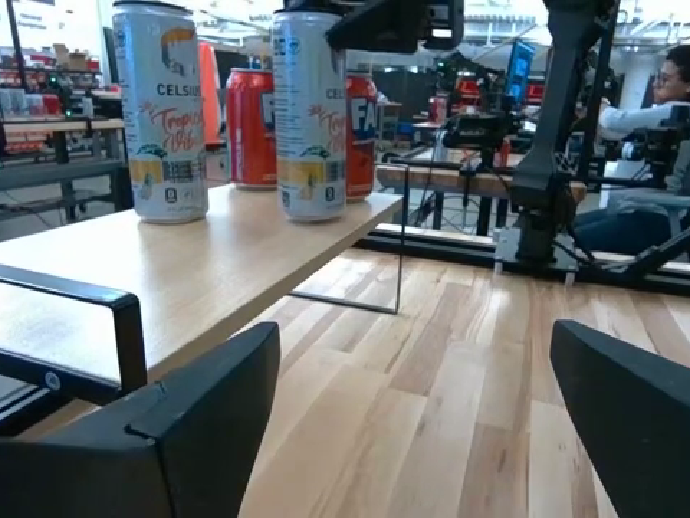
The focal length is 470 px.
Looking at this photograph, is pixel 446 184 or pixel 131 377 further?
pixel 446 184

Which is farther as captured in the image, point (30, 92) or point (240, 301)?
point (30, 92)

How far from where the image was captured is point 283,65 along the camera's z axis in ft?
1.189

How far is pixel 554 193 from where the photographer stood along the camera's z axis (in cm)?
65.0

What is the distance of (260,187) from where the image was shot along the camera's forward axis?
510 millimetres

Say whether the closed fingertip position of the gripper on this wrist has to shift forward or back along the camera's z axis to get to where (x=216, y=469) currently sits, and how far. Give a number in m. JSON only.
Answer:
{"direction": "back", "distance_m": 0.033}

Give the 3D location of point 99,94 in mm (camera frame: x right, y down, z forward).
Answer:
(-1861, -1255, 3674)

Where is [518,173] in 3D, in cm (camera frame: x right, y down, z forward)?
(25.6, -12.6, 67.1)

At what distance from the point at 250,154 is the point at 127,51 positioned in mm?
175

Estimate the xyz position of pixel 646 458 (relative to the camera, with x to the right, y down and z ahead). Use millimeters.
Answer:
(49, 33, 72)

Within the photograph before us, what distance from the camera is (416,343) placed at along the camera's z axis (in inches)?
19.98

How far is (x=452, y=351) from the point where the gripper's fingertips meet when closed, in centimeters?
39.9

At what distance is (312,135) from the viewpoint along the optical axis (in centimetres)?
37.1

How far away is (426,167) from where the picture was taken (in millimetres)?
1835

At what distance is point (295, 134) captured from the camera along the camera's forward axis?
373 millimetres

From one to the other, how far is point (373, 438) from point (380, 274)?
0.361m

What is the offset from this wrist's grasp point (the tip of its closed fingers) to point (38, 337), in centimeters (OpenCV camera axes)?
(-14.8, 1.3, 9.6)

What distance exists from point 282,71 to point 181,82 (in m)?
0.075

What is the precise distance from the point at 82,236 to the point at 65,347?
166 millimetres

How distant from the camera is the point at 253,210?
0.431 metres

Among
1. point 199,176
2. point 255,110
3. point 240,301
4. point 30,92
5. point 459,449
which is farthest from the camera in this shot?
point 30,92

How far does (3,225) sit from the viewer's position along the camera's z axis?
3328 millimetres

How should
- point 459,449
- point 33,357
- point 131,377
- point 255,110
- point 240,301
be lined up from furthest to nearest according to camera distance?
point 255,110 > point 459,449 > point 240,301 > point 33,357 > point 131,377

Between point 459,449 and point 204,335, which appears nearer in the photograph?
point 204,335

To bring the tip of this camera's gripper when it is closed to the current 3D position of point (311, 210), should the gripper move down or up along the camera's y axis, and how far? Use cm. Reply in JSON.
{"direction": "up", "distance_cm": 6.0}

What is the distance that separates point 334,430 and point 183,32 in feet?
1.048

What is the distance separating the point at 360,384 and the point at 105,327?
0.262m
